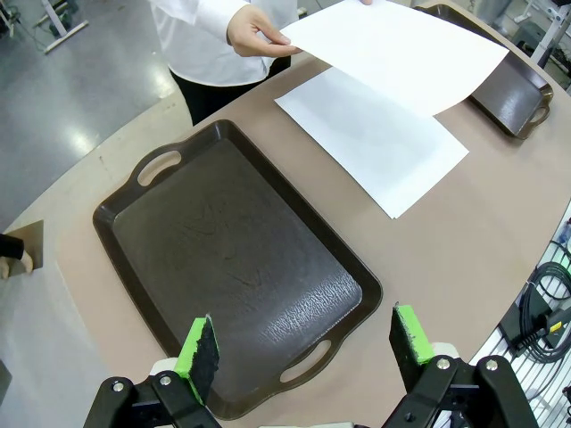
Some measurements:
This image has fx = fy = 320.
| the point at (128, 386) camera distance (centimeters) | 8.4 |
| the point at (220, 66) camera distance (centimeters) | 60.2 |
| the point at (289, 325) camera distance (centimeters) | 42.9 |
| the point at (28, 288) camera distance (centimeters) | 125.2 |
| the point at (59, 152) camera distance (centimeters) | 150.0 |
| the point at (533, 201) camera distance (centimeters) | 48.7 |
